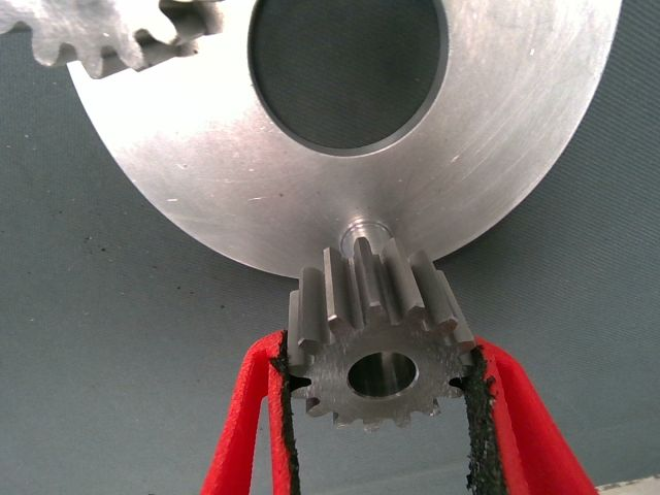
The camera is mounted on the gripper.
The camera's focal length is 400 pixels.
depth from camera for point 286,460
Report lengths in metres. 0.069 metres.
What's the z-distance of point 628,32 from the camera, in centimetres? Maybe 10.6 centimetres.
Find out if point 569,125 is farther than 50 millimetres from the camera yep
